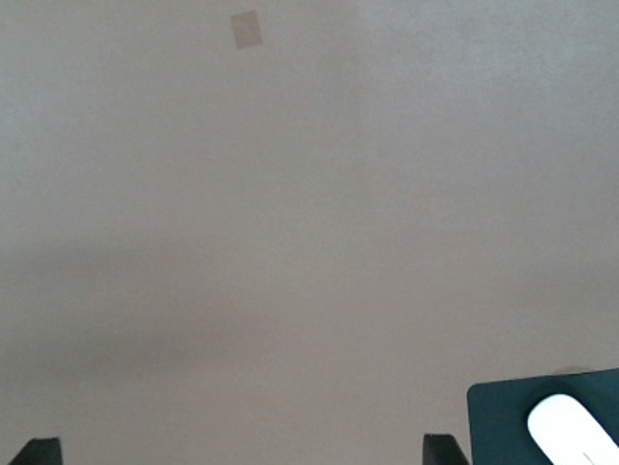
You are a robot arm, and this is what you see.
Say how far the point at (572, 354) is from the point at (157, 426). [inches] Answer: As the crow flies, the point at (572, 354) to the point at (157, 426) is 16.1 inches.
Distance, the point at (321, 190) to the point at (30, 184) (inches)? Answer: Going straight from the point at (321, 190) to the point at (30, 184) covers 10.6 inches.
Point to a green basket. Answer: I can't spot any green basket.
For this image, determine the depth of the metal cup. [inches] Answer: I can't answer that: there isn't a metal cup in the photo.
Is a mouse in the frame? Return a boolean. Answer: True
